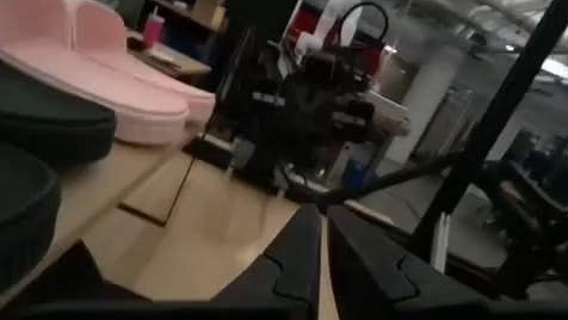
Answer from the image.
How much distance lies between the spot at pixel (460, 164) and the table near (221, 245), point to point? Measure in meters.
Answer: 0.522 meters
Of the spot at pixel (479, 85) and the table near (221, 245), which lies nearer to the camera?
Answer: The table near (221, 245)
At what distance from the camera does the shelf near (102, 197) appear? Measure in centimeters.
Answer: 19.8 centimeters
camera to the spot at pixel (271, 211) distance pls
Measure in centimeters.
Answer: 68.5 centimeters
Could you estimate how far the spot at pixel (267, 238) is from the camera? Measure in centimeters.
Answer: 58.3 centimeters
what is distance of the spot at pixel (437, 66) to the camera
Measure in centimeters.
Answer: 470.9 centimeters
